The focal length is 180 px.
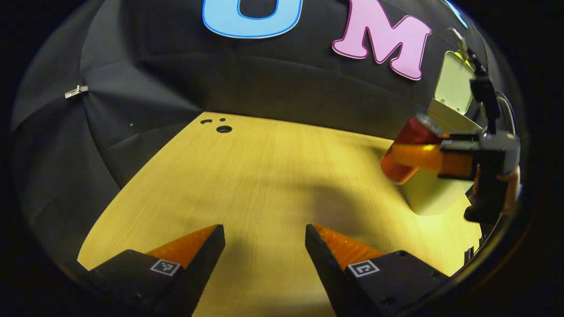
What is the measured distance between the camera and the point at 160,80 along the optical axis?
1.468 feet

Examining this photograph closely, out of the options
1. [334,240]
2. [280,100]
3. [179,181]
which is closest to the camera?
[334,240]

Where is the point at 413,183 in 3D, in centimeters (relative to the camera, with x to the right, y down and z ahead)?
(36.6, 8.3, 37.4)

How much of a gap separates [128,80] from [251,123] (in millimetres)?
518

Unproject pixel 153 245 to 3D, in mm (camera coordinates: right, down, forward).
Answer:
(-202, 165, 187)

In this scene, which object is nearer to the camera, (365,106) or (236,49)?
(236,49)

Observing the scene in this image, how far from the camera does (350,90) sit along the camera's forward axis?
0.52 m

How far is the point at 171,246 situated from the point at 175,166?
32.3cm

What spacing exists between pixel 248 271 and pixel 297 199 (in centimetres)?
19.3

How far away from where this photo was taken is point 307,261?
9.15 inches

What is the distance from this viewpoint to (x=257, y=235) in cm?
26.2

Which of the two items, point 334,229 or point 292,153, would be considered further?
point 292,153

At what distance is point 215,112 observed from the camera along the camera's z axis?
2.112 ft

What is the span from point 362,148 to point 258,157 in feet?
1.25

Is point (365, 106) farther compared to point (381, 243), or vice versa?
point (365, 106)

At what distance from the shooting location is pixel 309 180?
409 millimetres

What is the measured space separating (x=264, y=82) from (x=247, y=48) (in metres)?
0.14

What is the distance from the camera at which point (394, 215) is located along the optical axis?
33.6cm

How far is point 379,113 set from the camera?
57.6cm

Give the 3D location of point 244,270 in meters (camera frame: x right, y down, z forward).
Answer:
(-0.050, 0.190, 0.202)

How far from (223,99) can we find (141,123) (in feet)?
1.16

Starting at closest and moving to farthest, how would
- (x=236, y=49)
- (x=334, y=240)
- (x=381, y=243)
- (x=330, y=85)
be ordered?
(x=334, y=240) → (x=381, y=243) → (x=236, y=49) → (x=330, y=85)

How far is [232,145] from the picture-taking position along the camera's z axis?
0.48 m
